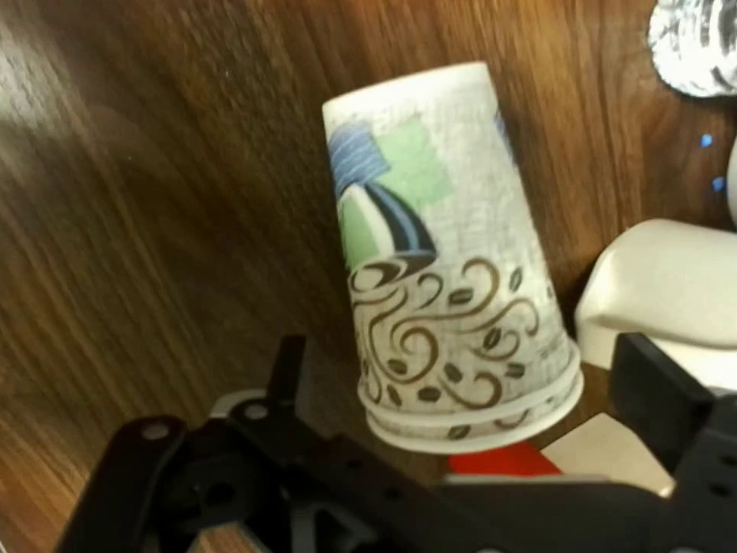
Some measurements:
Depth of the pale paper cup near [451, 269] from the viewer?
17.4cm
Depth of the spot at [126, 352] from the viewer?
22.5cm
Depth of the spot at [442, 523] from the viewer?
7.6cm
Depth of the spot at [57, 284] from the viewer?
20.9cm
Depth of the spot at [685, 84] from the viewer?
27.0cm
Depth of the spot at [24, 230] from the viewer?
19.9cm
